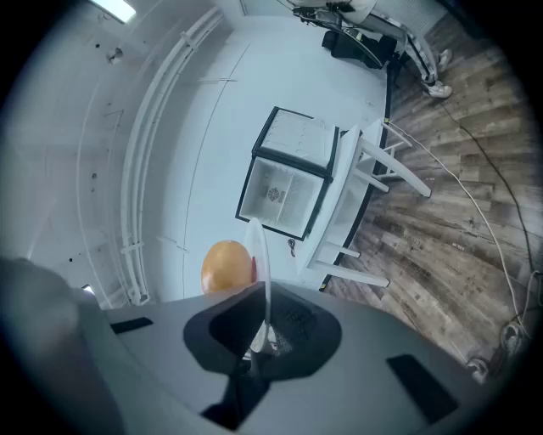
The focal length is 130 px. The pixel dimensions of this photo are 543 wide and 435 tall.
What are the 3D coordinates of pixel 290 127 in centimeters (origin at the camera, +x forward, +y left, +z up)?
(67.6, -13.1, 55.2)

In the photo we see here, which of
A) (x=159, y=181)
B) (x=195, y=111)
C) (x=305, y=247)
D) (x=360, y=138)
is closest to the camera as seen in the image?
(x=360, y=138)

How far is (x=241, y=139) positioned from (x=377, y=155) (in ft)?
4.241

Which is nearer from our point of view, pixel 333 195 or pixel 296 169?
pixel 333 195

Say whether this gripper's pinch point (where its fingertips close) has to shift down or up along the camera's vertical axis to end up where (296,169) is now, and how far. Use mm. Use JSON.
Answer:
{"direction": "up", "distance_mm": 325}

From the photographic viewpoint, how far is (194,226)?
1.574 metres

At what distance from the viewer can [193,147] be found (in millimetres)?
1351

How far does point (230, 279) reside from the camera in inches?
5.09

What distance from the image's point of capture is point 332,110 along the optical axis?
1099mm

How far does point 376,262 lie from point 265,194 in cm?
110.8

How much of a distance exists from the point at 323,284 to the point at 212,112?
255.6 centimetres

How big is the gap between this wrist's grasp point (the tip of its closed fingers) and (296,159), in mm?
657

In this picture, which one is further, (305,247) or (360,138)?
(305,247)

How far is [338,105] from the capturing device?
1.074m

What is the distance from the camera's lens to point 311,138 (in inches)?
26.12

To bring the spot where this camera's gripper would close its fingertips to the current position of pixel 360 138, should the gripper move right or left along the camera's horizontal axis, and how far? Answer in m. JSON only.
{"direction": "right", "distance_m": 0.472}

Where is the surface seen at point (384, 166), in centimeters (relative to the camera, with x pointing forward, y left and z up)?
(103.8, -123.4, 55.6)

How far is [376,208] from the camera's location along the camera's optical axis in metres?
1.099

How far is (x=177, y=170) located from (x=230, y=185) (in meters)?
0.811

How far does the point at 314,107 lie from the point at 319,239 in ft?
4.721

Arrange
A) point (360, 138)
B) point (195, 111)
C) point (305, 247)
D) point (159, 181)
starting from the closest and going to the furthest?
point (360, 138) < point (305, 247) < point (195, 111) < point (159, 181)

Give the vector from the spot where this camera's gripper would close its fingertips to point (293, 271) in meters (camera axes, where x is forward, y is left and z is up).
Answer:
(1.384, -0.302, -0.597)

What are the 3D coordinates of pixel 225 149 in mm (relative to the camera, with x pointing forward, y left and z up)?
(1325, 500, 792)

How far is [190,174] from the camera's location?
1.431 meters

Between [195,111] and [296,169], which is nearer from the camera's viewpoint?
[296,169]

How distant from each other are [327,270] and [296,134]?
831 mm

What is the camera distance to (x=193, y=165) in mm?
1402
